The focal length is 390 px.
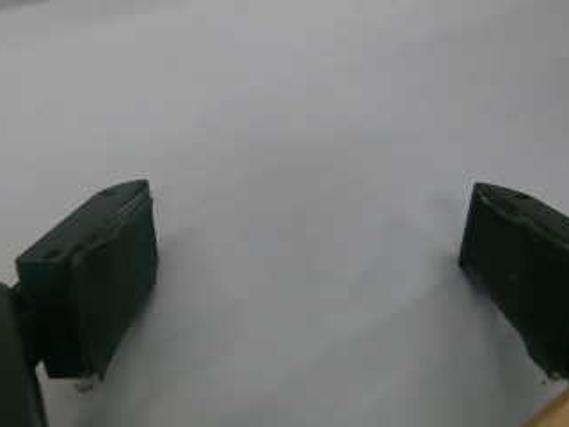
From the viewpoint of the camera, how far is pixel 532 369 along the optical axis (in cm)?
9.1

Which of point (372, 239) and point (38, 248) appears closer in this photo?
point (38, 248)

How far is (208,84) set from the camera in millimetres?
145

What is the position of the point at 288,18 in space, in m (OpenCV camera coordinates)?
(0.002, -0.086, 0.171)

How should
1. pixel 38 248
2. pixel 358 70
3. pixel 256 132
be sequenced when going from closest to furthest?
pixel 38 248 < pixel 256 132 < pixel 358 70

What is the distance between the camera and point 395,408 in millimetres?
85

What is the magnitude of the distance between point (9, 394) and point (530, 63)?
7.61 inches

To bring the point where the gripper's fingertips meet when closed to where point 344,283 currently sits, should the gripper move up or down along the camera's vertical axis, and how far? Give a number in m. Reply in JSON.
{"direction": "down", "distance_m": 0.023}

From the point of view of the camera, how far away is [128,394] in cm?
8.6

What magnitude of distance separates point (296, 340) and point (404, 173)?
6.3 centimetres

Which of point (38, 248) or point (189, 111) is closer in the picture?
point (38, 248)

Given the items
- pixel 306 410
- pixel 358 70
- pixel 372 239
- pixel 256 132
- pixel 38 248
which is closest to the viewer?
pixel 38 248

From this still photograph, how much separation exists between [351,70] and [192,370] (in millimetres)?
122

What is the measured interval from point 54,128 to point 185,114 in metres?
0.044

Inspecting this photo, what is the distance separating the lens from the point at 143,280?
0.304 ft

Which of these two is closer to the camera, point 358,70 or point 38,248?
point 38,248

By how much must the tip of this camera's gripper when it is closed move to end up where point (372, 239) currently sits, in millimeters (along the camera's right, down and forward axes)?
(20, 12, 2)

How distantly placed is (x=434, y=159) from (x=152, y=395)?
0.107 metres

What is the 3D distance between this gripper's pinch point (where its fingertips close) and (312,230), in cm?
1.0

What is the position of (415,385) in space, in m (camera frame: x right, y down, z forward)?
(0.030, 0.039, 0.088)

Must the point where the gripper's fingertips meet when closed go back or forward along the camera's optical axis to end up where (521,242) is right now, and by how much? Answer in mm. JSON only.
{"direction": "back", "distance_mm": 35}

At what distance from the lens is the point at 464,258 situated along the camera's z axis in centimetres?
10.1

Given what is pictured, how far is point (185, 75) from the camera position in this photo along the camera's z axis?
0.147 meters

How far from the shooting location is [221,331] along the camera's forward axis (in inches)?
3.69

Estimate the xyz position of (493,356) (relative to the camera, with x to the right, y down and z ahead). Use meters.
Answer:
(0.050, 0.034, 0.092)

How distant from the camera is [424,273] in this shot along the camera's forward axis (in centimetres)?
10.4
